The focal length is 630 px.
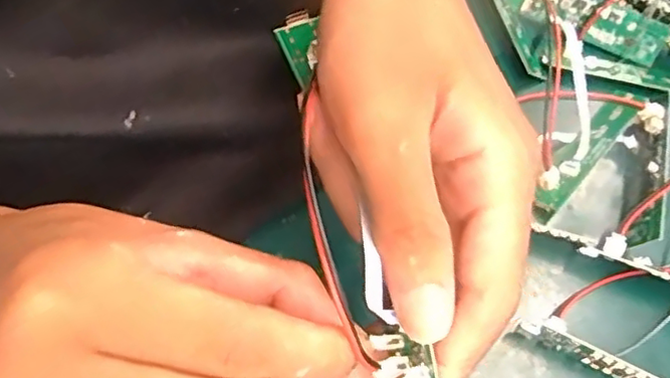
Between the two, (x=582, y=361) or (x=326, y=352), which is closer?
(x=326, y=352)

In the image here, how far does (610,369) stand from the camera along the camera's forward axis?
254 millimetres

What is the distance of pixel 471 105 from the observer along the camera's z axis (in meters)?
0.178

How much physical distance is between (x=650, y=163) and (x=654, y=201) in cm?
2.2

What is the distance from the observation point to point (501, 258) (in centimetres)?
17.4

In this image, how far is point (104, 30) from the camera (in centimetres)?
25.1

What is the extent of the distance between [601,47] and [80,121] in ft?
0.858

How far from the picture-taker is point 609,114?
1.028ft

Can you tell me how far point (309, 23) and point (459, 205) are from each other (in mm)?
78

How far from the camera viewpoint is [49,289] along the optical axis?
133mm

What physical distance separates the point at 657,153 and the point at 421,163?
173 mm

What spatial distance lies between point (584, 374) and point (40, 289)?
0.215 m

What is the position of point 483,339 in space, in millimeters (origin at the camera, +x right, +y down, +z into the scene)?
(40, 41, 169)

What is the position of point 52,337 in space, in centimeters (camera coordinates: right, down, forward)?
(-6.0, 3.2, 13.2)

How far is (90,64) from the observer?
254 mm

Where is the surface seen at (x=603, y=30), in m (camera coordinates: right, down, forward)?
(0.139, -0.082, 0.334)

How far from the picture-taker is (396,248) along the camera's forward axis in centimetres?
17.0

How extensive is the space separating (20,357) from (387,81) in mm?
113

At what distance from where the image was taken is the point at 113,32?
0.253 m
